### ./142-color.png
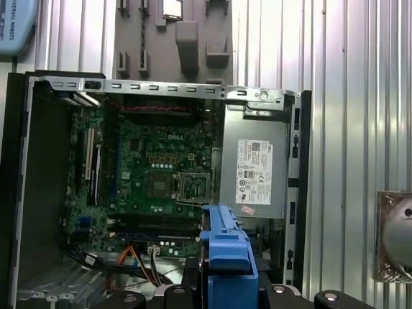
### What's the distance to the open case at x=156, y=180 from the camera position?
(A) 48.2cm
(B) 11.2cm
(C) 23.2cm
(A) 48.2cm

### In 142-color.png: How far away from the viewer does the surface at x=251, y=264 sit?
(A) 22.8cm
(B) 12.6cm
(B) 12.6cm

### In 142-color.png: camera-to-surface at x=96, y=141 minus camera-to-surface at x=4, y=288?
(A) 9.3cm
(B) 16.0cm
(B) 16.0cm

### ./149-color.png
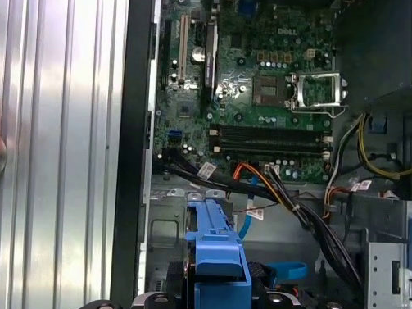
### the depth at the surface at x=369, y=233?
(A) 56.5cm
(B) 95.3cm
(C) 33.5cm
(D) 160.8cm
(C) 33.5cm

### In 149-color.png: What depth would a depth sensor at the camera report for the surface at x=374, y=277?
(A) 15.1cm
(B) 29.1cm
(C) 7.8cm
(B) 29.1cm

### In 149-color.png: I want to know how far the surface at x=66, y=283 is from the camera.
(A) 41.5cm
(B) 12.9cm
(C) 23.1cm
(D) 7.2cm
(A) 41.5cm

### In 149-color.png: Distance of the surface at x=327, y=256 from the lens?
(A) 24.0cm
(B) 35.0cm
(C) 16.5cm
(B) 35.0cm

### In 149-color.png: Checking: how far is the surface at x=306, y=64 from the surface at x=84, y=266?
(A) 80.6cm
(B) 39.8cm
(B) 39.8cm

